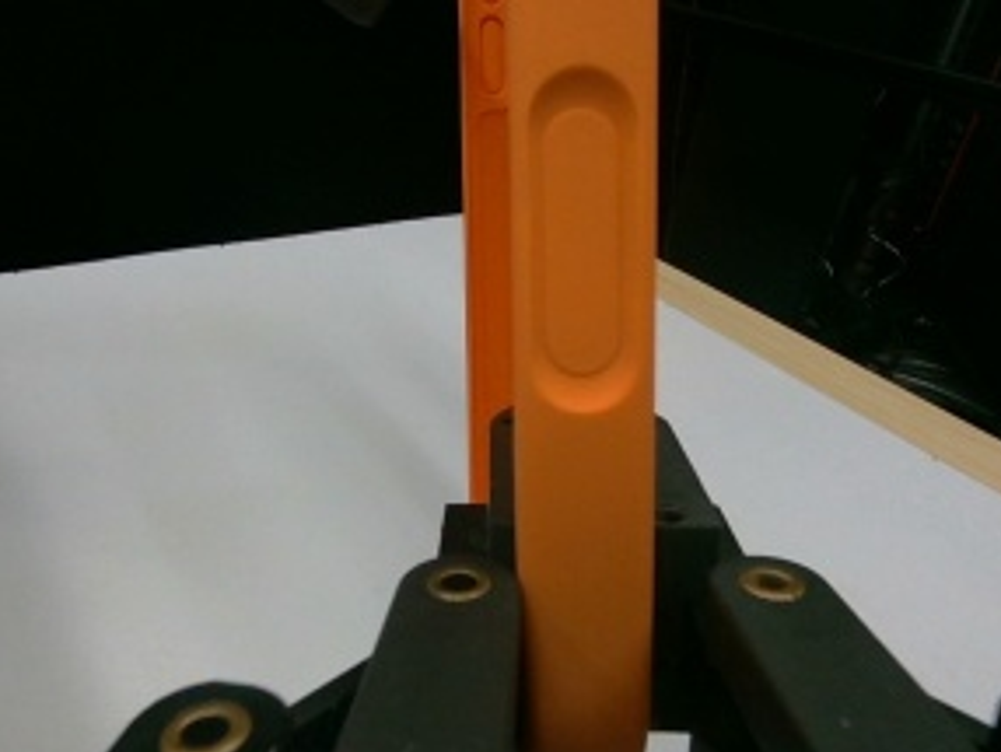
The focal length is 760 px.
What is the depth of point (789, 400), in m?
0.440
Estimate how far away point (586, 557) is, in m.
0.072
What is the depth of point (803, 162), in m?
1.566
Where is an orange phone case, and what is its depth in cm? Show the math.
Pixel: (579, 43)
Opposite edges: (516, 398), (652, 398)
Size in the image = 652 − 516 = 136 px
Physical size ≈ 1.2 cm
Depth = focal length × physical size / size in the image = 760 × 1.2 / 136 = 6.7 cm
